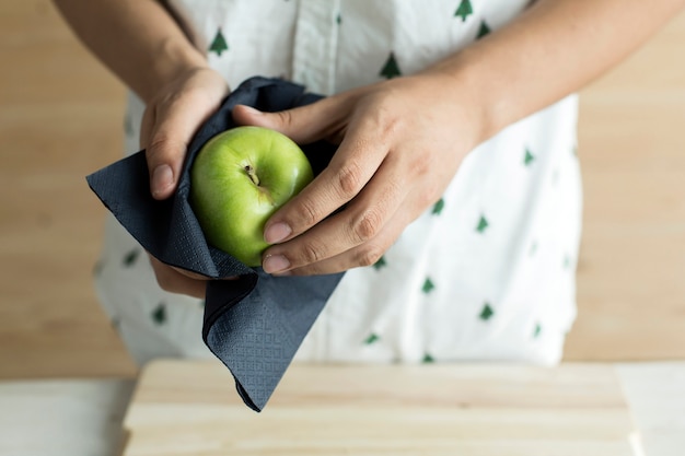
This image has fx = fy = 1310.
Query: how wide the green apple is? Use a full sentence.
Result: In reality, the green apple is 7.4 centimetres wide.
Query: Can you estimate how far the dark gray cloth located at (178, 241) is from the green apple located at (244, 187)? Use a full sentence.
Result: The distance of the green apple located at (244, 187) from the dark gray cloth located at (178, 241) is about 4.9 centimetres.
